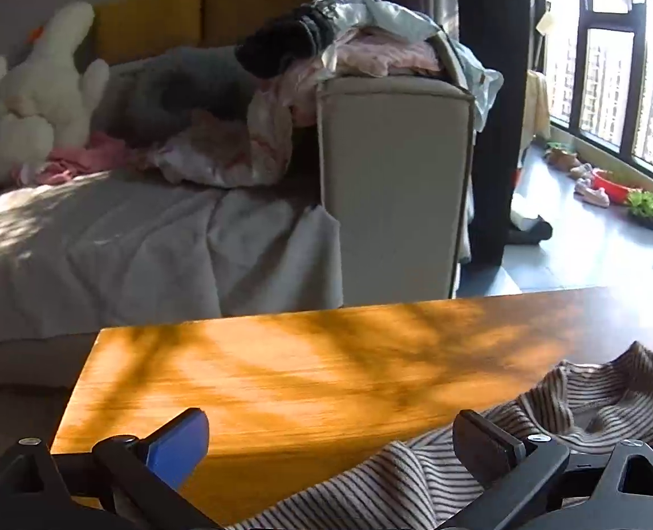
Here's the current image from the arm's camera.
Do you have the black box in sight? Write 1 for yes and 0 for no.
0

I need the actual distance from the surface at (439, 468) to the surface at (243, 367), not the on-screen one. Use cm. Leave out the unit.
14.7

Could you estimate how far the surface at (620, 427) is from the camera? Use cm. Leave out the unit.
17.2

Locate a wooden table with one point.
(328, 357)

